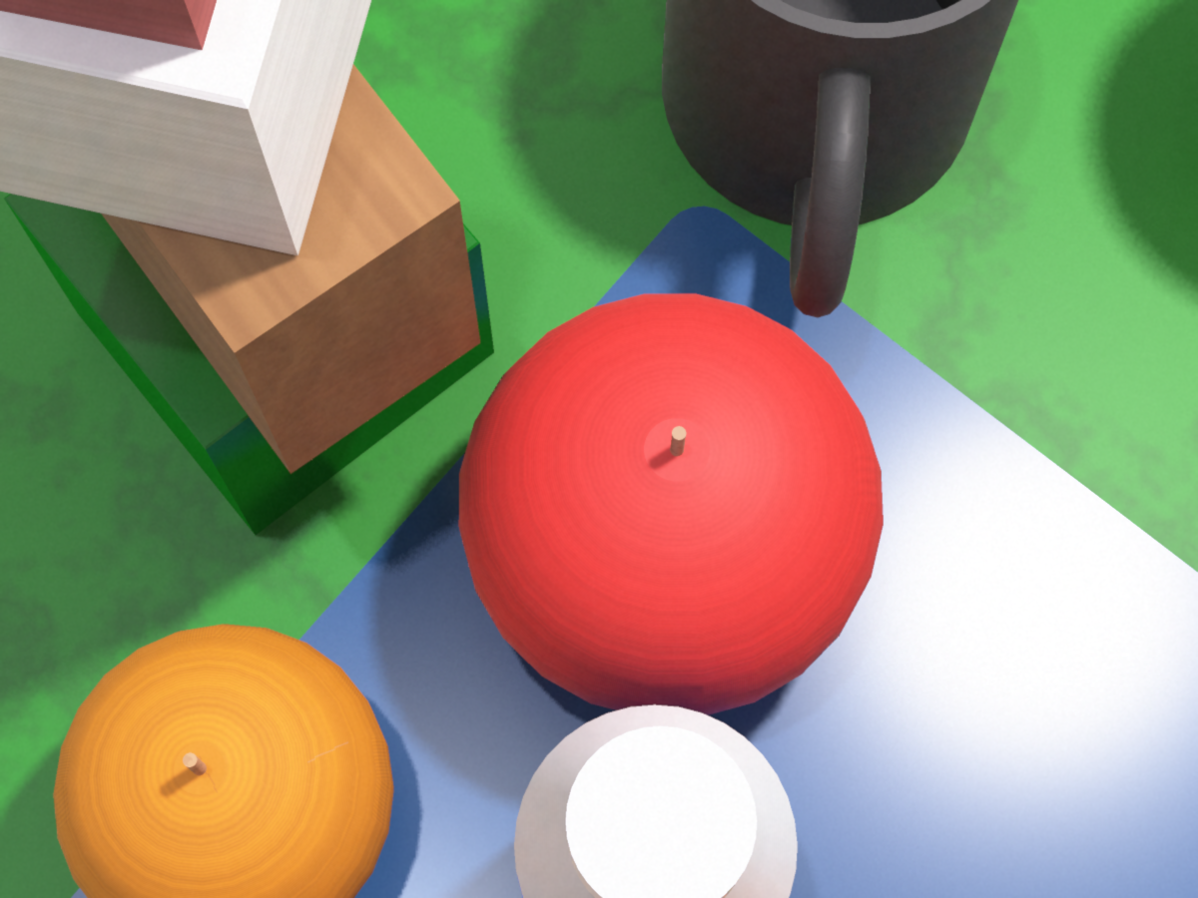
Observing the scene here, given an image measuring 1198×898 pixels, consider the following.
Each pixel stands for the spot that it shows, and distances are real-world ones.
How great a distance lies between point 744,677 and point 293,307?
11.9cm

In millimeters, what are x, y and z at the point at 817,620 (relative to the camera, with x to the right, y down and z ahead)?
(40, 32, 417)

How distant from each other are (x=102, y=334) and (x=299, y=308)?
121mm

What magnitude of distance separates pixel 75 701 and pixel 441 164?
14.2cm

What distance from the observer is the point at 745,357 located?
41.5cm

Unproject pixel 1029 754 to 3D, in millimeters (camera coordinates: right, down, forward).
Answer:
(89, 63, 465)

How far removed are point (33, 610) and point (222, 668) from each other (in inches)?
3.03

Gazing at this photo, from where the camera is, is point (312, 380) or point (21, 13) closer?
point (21, 13)

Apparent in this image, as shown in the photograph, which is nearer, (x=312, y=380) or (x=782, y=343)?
(x=312, y=380)

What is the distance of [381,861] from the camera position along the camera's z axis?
458 millimetres

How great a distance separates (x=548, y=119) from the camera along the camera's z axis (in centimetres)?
50.6

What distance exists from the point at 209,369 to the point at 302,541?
68 millimetres

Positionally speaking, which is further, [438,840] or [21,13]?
[438,840]

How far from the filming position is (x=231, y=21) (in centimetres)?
30.4

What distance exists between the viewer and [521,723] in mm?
466

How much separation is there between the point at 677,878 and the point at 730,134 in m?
0.18

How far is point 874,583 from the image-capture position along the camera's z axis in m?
0.47

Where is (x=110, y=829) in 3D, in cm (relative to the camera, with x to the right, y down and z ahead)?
(-8.8, 6.9, 40.6)

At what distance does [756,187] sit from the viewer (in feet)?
1.59

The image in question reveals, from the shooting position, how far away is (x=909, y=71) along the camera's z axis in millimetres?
426

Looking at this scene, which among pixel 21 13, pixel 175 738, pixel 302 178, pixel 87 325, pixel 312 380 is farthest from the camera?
pixel 87 325

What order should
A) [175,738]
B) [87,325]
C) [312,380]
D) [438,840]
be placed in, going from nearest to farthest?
[312,380] < [175,738] < [438,840] < [87,325]

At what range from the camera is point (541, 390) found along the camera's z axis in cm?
41.7
